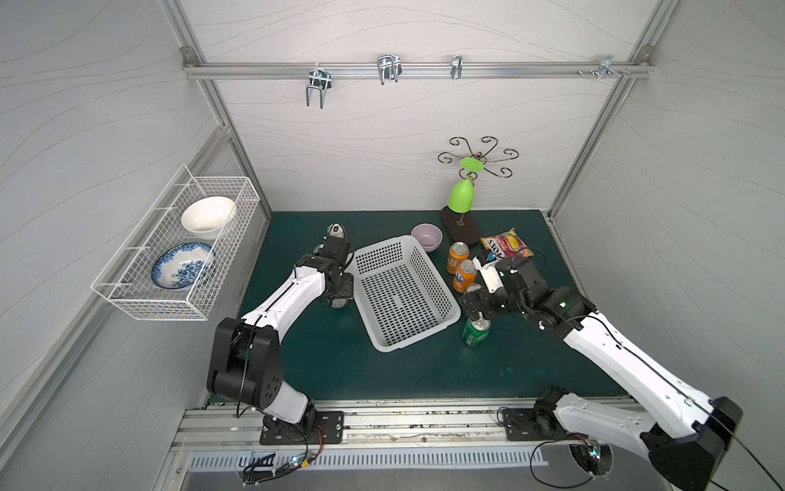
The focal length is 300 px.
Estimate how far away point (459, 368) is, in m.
0.859
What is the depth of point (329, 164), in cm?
109.5
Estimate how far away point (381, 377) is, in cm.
80.1
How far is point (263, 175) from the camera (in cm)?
110.9
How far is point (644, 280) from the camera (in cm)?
81.2
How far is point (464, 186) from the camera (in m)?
0.983
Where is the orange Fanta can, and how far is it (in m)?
(457, 251), 0.993 m
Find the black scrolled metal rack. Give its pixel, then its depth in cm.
(475, 162), 95.1 cm
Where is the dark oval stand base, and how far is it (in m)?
(460, 227), 1.186 m
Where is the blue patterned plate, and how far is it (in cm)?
(178, 266), 66.3 cm
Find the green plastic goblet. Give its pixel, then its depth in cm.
(459, 200), 100.6 cm
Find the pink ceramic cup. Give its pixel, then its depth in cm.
(430, 236), 113.0 cm
